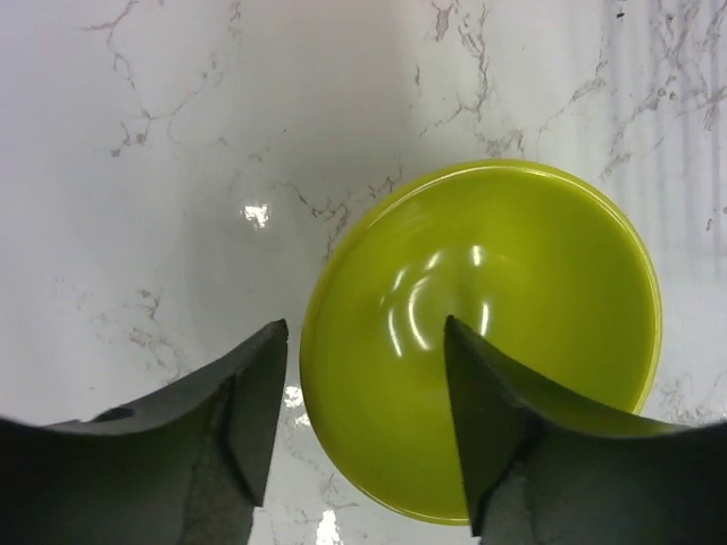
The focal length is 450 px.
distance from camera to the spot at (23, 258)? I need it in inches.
Estimated at 6.2 inches.
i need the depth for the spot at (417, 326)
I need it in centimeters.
About 16.4 centimeters.
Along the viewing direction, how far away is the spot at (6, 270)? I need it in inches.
Depth: 6.2 inches.
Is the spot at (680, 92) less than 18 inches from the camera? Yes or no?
Yes.
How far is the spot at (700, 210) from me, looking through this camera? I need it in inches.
Somewhere near 7.9 inches.
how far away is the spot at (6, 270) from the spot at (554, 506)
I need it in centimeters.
approx 18.6 centimeters
